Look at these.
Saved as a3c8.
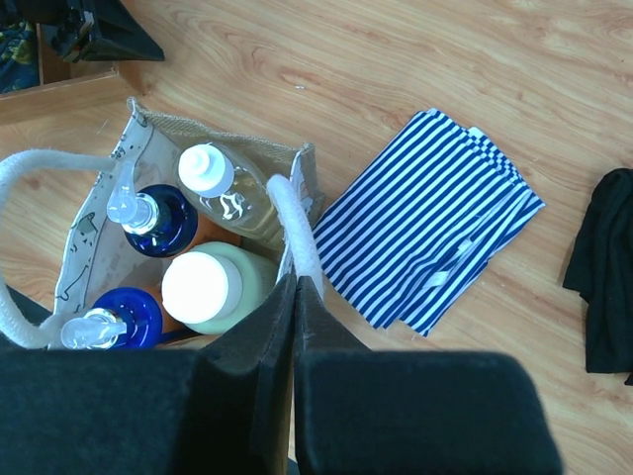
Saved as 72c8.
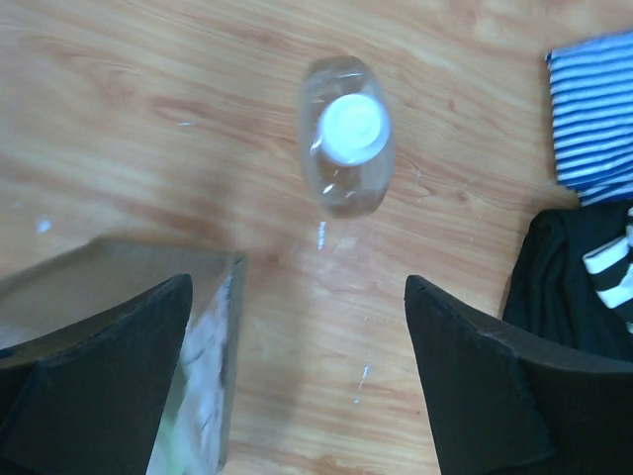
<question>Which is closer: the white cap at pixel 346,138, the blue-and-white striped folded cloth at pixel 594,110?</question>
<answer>white cap</answer>
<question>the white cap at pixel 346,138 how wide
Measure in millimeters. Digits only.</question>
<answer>30</answer>
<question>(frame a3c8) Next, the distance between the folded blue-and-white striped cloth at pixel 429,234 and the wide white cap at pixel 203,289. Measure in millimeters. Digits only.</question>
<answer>229</answer>
